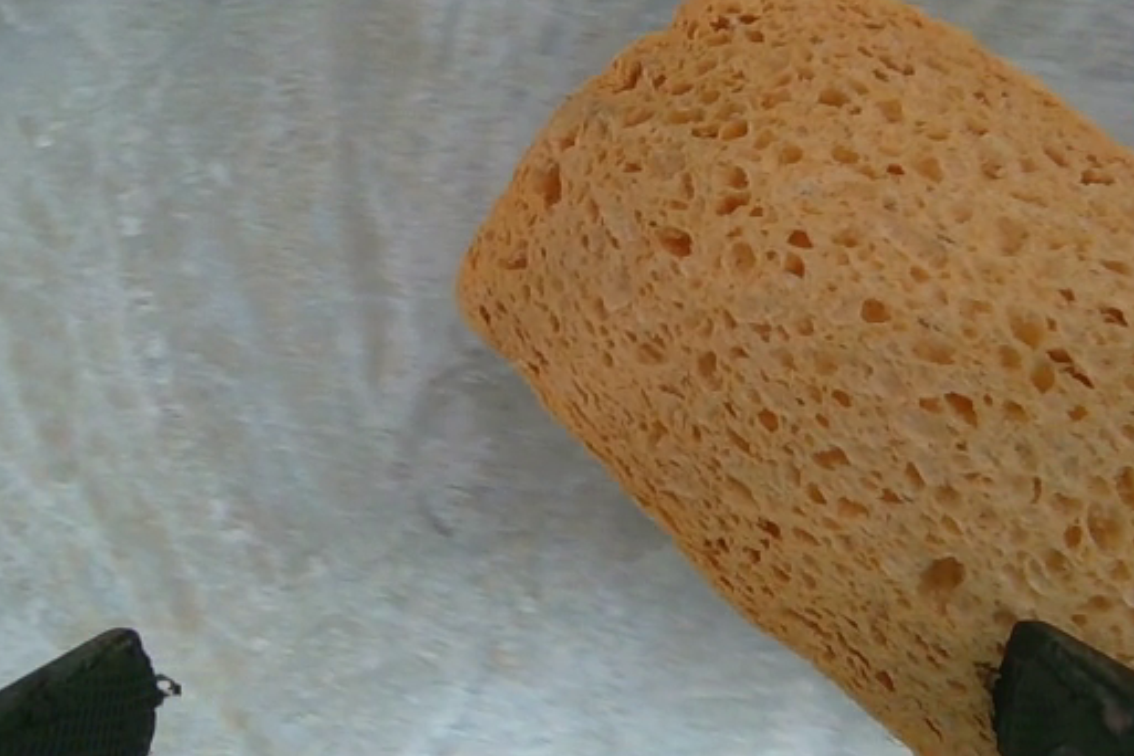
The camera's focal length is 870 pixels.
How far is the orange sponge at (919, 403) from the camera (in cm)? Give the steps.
True span ≈ 6.5 cm
Opposite edges: (743, 611), (1133, 153)
Span in pixels = √((1133 - 743)² + (611 - 153)²) = 602 px
Distance from the camera = focal length × true span / span in pixels = 870 × 6.5 / 602 = 9.4 cm
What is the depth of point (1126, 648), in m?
0.08
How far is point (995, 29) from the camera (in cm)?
12.2
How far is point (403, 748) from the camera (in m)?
0.15
